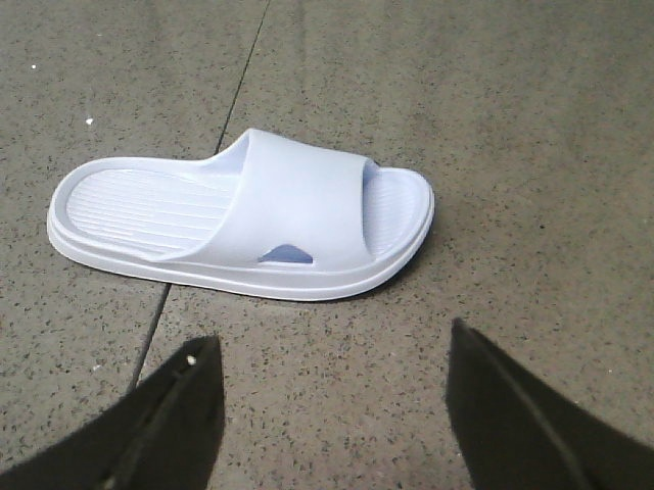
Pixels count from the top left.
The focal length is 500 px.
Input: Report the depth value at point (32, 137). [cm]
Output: 39.6
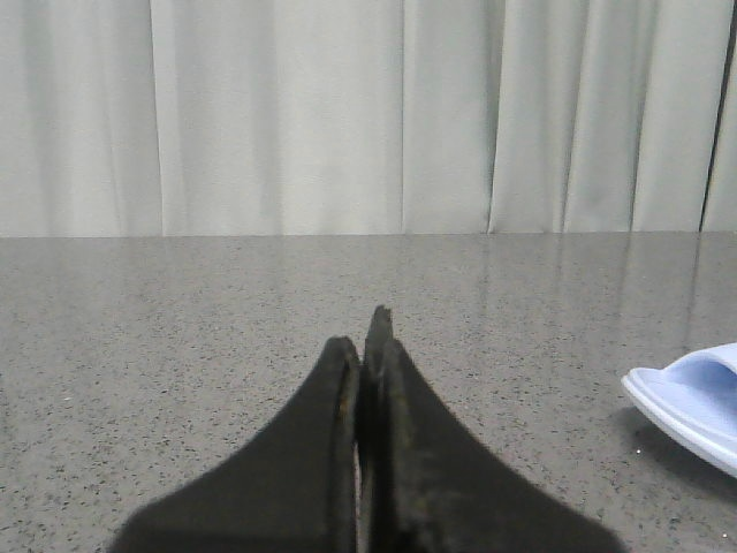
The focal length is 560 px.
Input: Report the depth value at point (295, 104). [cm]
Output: 70.6
